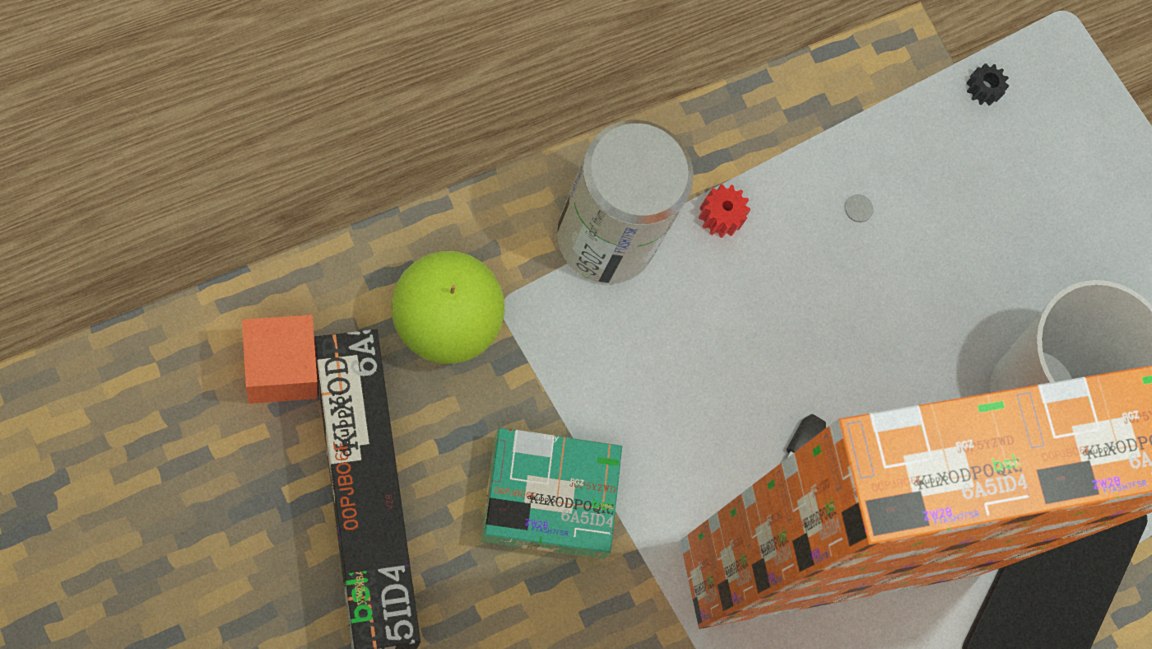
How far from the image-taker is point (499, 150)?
1.915m

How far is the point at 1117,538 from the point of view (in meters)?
1.073

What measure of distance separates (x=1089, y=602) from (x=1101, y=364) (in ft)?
0.501

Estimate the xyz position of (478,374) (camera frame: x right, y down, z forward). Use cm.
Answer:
(-6.2, 3.2, 105.0)

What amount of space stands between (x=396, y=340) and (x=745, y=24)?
1080 mm

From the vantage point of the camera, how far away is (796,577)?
0.814 m

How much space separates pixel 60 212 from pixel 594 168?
1.027 meters

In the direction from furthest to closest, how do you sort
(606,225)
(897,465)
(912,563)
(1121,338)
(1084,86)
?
(1084,86) > (1121,338) > (606,225) > (912,563) > (897,465)

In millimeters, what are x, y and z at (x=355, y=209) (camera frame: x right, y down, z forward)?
(-249, -130, 1869)

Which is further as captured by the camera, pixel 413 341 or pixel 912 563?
pixel 413 341

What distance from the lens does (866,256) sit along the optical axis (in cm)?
111.2

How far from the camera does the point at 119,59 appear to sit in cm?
187.8

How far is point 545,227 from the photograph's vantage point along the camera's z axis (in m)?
1.084

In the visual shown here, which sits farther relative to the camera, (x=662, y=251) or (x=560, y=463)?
(x=662, y=251)

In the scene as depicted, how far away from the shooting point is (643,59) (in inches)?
77.77

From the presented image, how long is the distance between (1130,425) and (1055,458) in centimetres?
4.0

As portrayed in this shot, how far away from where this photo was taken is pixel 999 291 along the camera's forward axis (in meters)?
1.119
